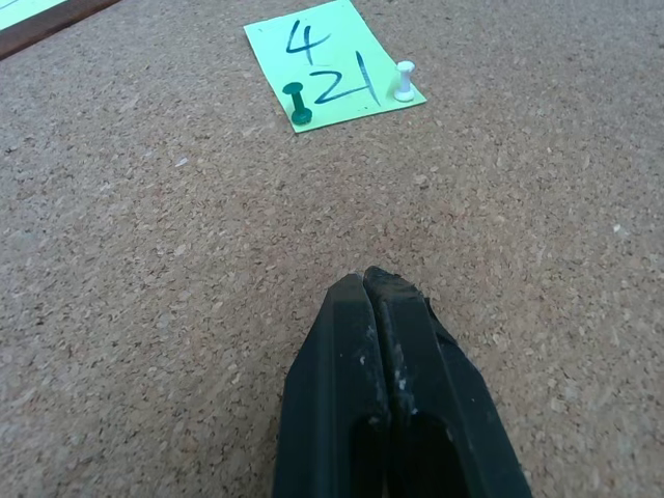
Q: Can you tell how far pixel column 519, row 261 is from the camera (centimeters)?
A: Approx. 11.2 centimeters
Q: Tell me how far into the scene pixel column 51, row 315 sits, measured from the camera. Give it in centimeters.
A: Approx. 10.4 centimeters
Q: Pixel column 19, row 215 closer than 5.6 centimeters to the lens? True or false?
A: False
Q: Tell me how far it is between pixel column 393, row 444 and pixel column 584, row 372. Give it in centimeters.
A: Approx. 6.0 centimeters
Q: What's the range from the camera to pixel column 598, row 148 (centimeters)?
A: Approx. 13.8 centimeters
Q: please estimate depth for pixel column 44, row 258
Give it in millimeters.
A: Approx. 114 millimeters
